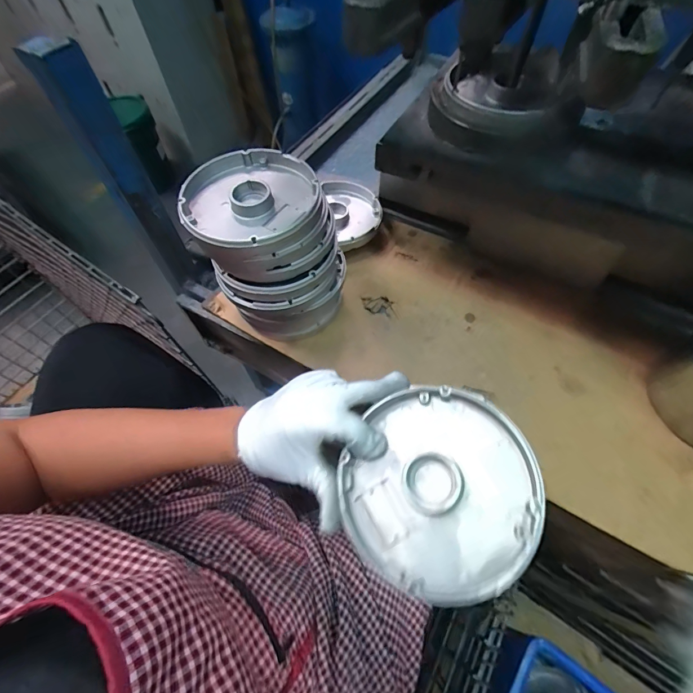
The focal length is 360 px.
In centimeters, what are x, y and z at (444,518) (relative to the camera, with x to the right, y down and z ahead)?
(7.0, 12.2, 26.3)

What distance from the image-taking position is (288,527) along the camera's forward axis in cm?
48.2

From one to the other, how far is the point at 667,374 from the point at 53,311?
1.446m

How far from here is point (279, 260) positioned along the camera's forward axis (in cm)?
35.1

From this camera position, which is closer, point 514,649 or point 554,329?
point 554,329

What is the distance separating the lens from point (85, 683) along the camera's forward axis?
0.557ft

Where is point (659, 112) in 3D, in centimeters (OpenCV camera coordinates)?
(37.1, -27.8, 43.1)

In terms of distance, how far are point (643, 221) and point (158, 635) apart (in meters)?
0.491

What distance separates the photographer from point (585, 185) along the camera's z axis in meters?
0.370

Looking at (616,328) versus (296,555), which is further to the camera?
(616,328)

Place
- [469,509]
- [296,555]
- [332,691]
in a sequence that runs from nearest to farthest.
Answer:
[469,509] < [332,691] < [296,555]

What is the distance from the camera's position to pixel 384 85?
1.044 meters

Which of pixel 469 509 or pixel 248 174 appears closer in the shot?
pixel 469 509

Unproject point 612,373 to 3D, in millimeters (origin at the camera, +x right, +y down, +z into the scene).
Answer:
(328, 32, 456)

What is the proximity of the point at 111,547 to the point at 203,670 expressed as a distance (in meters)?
0.094

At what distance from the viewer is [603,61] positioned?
0.591 feet

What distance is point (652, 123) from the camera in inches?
16.84

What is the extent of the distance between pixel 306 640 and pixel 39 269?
1151mm

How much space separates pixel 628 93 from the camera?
0.616 ft

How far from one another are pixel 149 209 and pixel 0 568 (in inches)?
18.56

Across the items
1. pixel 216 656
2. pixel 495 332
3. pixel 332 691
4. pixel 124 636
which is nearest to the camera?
pixel 124 636

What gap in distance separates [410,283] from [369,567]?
36.7 cm

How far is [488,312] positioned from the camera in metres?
0.500
